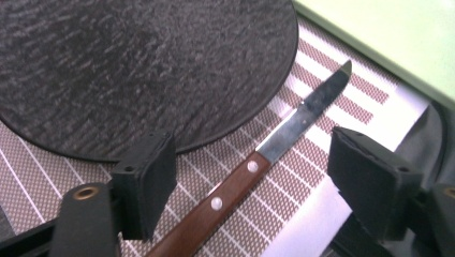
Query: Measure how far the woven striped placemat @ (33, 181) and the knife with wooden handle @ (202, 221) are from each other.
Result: 4.0 in
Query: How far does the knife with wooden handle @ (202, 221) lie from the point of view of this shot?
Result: 4.7 in
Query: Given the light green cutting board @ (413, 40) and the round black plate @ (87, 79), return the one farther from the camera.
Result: the light green cutting board
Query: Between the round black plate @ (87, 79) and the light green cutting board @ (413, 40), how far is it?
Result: 9.5 in
